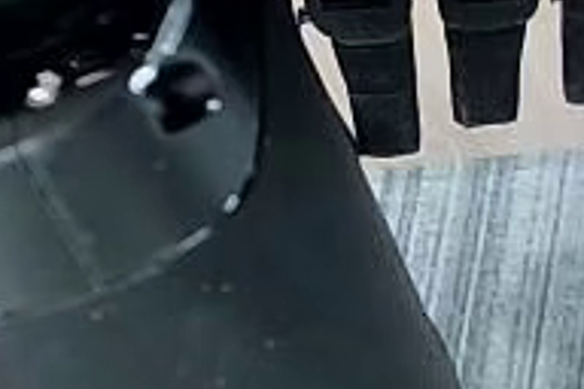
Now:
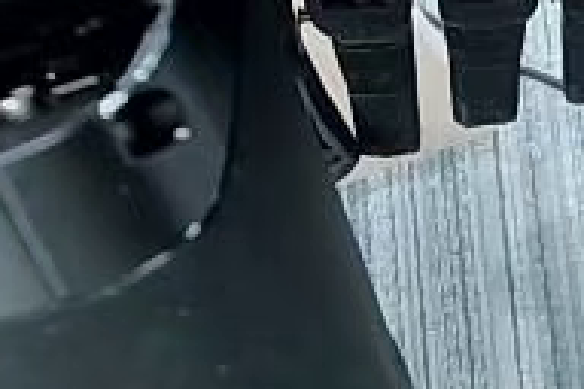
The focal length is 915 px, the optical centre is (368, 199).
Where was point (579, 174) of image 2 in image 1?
out of view
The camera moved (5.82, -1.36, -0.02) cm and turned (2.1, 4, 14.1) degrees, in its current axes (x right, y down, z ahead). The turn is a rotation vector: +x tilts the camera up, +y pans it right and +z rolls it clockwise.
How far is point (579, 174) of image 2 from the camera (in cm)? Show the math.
In image 1: out of view, so can't triangulate
Estimated depth ≈ 65.3 cm
